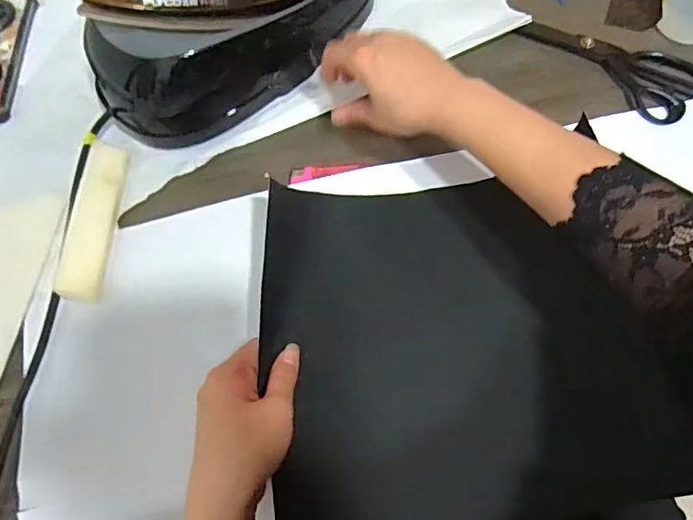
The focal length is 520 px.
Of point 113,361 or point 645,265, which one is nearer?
point 645,265

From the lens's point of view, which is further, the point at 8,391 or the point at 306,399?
the point at 8,391

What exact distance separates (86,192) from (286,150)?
7.04 inches

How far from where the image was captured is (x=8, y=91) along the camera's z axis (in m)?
0.593

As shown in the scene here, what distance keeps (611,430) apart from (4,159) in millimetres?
604

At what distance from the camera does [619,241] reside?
304 millimetres

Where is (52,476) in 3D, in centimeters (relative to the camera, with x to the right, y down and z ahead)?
(-21.9, 16.6, 45.0)

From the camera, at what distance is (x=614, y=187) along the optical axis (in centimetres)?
30.7

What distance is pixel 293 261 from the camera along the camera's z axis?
1.434 ft

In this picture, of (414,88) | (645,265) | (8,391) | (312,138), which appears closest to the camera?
(645,265)

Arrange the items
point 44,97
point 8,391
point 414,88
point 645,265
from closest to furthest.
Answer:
point 645,265 < point 414,88 < point 8,391 < point 44,97

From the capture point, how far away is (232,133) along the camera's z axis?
556mm

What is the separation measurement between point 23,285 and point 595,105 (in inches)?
22.19

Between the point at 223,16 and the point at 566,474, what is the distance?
48.7cm

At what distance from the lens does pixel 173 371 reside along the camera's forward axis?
1.571 feet

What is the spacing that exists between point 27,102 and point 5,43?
0.074 meters

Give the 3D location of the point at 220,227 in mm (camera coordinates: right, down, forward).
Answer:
(-110, -30, 507)

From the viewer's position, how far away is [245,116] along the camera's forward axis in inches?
22.02

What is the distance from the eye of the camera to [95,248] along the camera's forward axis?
50.1 centimetres

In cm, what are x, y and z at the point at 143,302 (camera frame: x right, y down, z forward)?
(-17.0, 3.6, 49.3)

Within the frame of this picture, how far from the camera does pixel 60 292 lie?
48.7 cm

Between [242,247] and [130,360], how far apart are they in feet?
0.430

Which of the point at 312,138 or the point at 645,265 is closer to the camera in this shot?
the point at 645,265
